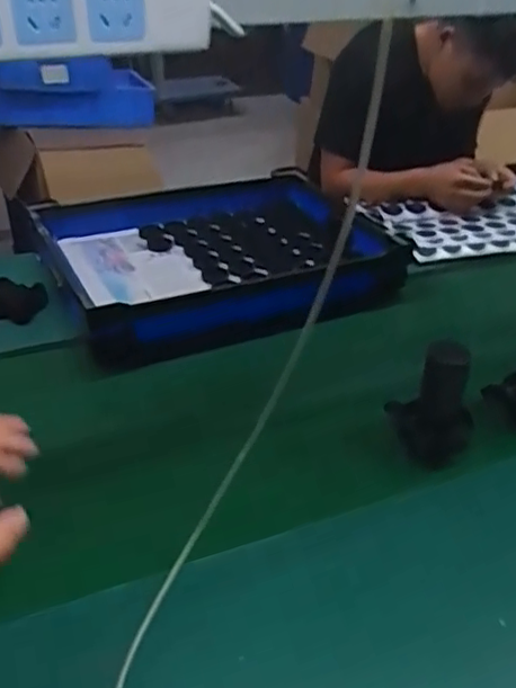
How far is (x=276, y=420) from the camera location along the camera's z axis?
1067mm

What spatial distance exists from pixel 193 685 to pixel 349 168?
1.423 meters

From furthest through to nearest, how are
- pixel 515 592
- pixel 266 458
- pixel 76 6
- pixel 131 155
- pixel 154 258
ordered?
pixel 131 155, pixel 154 258, pixel 266 458, pixel 515 592, pixel 76 6

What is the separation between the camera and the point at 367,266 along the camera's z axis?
1.308 meters

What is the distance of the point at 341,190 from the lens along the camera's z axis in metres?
1.779

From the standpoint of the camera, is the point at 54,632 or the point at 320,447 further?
the point at 320,447

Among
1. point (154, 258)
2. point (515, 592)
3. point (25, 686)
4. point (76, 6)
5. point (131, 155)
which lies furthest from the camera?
point (131, 155)

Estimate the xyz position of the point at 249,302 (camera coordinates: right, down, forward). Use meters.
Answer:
(-0.014, -0.069, 1.167)

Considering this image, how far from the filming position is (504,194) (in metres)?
1.630

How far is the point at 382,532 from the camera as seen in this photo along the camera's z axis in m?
0.846

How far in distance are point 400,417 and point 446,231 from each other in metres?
0.685

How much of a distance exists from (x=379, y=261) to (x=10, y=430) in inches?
37.62

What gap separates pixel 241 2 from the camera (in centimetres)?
51.3

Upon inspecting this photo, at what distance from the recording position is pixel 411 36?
4.679ft

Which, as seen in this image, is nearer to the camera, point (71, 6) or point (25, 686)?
point (71, 6)

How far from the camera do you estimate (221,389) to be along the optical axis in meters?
1.150

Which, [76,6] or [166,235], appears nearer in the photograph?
[76,6]

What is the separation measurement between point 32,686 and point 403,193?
1.361 metres

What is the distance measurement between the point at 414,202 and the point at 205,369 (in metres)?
0.776

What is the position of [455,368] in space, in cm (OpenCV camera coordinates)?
(25.5, 3.3, 88.6)

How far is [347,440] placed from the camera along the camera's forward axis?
1021mm

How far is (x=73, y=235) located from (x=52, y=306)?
0.850 ft

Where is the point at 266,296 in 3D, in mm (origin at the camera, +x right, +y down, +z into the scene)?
(14, -79, 1173)
